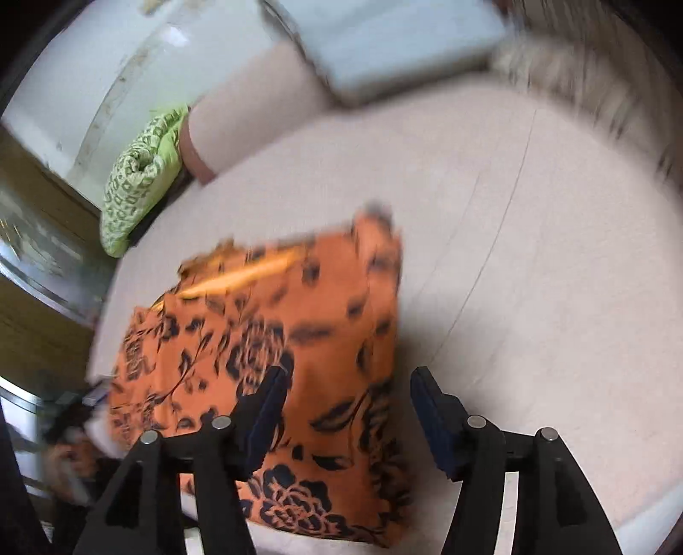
What's the camera depth reading for the green patterned cloth, in mm?

452 mm.

What distance separates the spot at pixel [223, 202] from the camera, in mm?

469 mm.

distance camera the spot at pixel [511, 360]
Give it in mm.

162 mm.

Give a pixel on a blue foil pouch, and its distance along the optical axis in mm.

I don't see a blue foil pouch.

